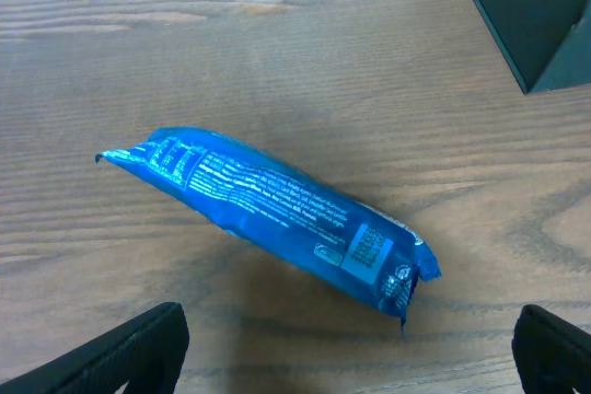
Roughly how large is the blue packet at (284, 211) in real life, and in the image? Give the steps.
True size ≈ 15.5 cm
Edges: (147, 140), (416, 280)
Size in the image = √((416 − 147)² + (280 − 140)²) = 303 px
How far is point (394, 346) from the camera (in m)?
0.183
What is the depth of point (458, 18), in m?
0.282
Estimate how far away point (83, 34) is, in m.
0.272
